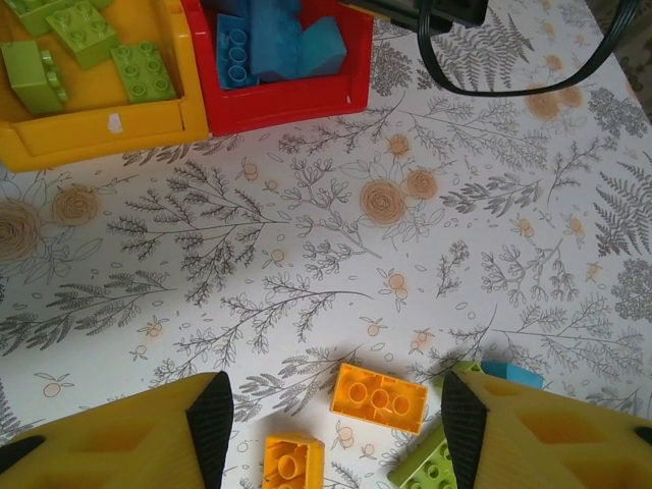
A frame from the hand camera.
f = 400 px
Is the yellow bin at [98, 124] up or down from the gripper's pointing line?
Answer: up
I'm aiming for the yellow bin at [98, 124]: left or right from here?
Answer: left
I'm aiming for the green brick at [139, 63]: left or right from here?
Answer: left
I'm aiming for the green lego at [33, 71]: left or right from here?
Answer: left
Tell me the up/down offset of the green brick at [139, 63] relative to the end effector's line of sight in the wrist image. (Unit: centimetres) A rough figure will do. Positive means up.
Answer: 7
